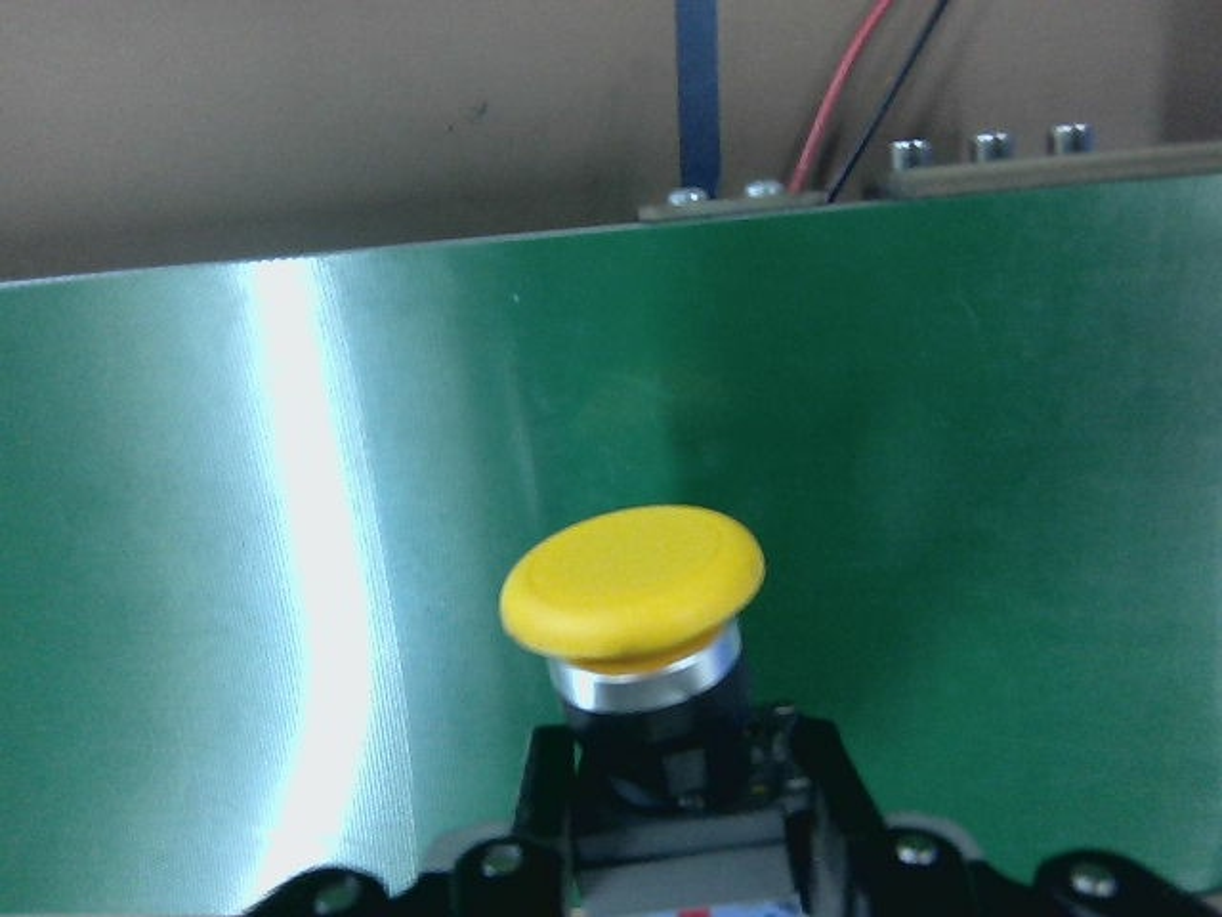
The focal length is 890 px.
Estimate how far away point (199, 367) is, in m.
0.181
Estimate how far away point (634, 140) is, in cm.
22.7
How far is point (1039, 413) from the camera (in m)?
0.170
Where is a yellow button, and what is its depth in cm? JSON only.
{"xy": [625, 591], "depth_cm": 14.1}
